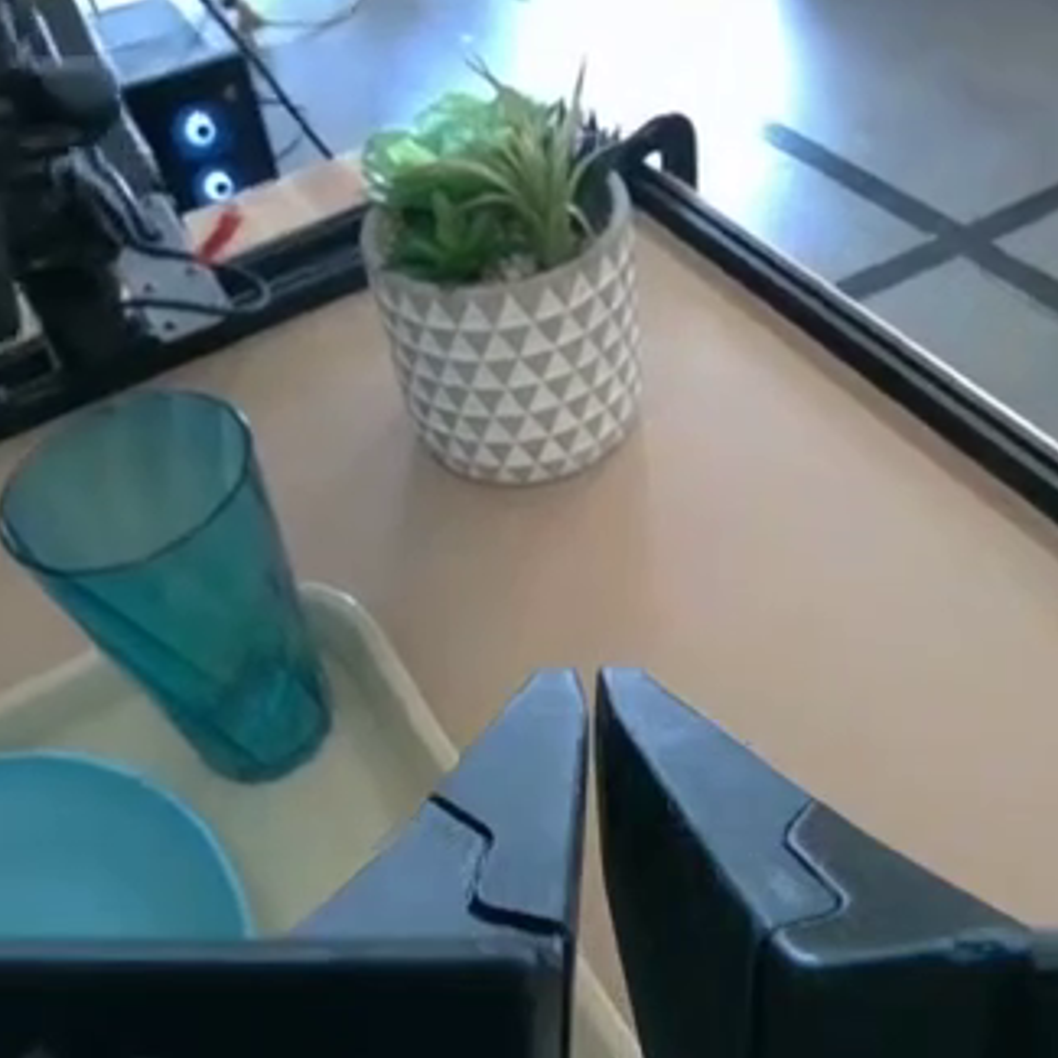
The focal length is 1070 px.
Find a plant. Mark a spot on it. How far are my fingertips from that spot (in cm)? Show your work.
Where the fingertips would meet: pixel (606, 738), depth ≈ 10.9 cm
Plant: pixel (486, 180), depth ≈ 49.7 cm
Forward = object depth - fingertip depth = 49.7 - 10.9 = 38.8 cm
Right of the fingertips ≈ -1.8 cm
Down from the fingertips ≈ -19.4 cm
Total distance = sqrt(forward^2 + right^2 + down^2) = sqrt(38.8^2 + (-1.8)^2 + (-19.4)^2) = 43.4 cm
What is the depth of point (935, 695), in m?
0.458
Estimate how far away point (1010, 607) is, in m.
0.481
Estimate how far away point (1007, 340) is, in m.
2.054
